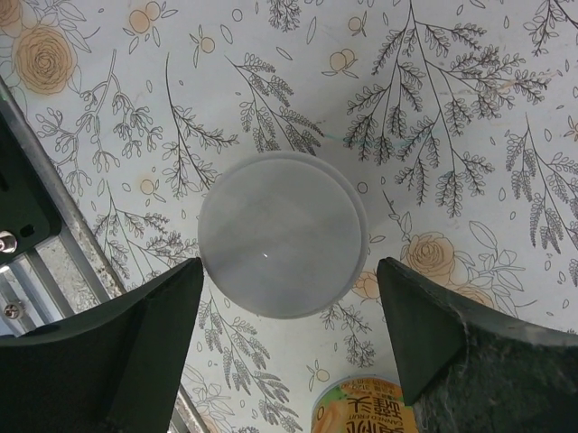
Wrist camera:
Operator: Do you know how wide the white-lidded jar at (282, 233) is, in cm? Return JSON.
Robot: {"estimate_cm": 6.5}
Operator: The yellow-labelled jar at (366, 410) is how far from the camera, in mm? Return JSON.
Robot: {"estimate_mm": 186}
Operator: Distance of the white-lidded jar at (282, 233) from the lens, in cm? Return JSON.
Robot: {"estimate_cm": 13.2}
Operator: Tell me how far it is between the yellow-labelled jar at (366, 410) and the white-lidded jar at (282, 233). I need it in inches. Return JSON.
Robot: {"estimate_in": 4.7}
